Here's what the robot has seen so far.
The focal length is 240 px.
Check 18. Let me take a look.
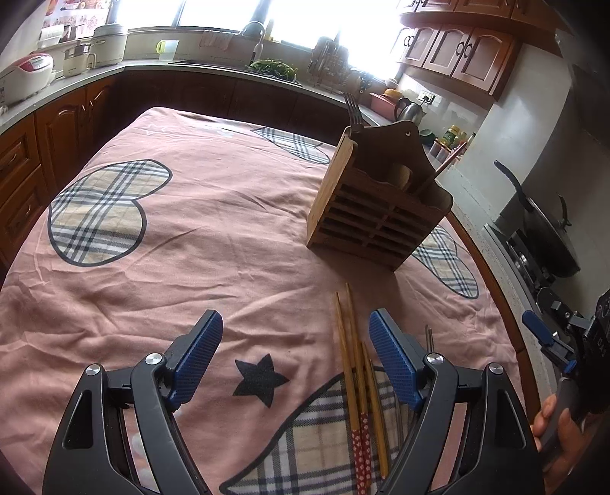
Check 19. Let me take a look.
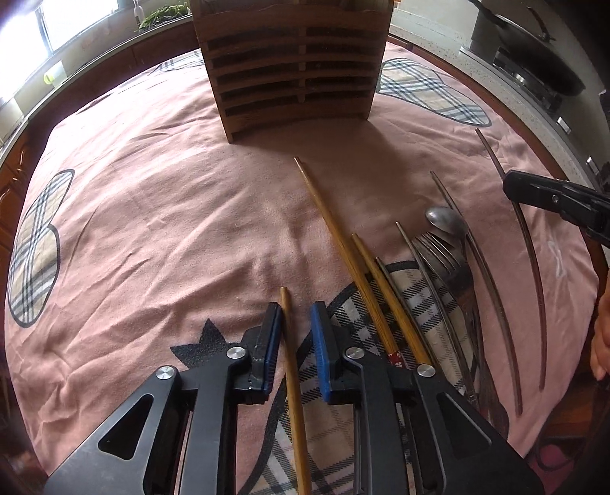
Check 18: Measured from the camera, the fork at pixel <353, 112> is 22.4 centimeters away.
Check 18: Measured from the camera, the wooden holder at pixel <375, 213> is 25.4 centimeters away.
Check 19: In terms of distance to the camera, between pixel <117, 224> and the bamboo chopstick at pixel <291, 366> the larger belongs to pixel <117, 224>.
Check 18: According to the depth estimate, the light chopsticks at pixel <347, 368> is 19.3 centimeters from the camera.
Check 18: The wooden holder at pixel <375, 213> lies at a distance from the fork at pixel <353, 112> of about 11.8 centimeters.
